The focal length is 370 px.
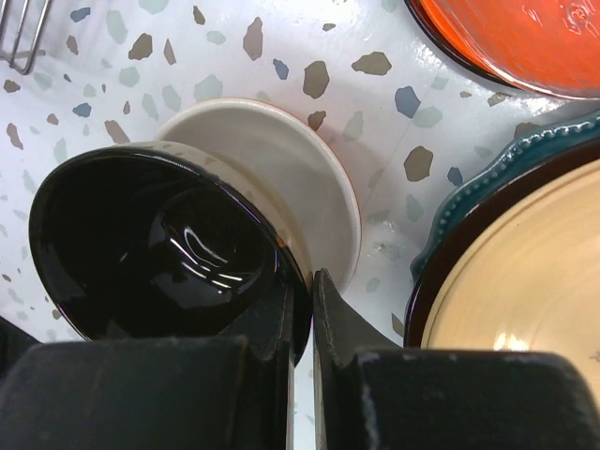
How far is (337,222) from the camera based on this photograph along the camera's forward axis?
8.18 inches

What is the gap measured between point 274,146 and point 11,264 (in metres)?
0.28

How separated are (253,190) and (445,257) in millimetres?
92

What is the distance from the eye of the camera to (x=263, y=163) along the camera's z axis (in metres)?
0.21

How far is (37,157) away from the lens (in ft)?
0.90

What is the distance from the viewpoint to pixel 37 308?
0.33m

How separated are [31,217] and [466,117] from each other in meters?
0.19

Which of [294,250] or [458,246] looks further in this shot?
[458,246]

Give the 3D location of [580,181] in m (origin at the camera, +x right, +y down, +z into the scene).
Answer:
(0.096, -0.017, 0.128)

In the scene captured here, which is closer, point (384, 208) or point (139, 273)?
point (139, 273)

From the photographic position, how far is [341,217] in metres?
0.20

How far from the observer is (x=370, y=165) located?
0.20 m

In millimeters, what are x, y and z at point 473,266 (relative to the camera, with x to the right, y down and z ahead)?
(67, 14, 147)

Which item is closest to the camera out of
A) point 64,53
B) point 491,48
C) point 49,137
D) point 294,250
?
point 294,250

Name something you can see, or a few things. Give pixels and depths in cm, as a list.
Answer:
- black bowl (160,244): 17.2 cm
- white bowl (309,187): 21.0 cm

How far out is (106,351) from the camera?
0.03 metres

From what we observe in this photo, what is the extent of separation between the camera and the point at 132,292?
16.6 cm

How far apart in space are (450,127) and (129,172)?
151 millimetres
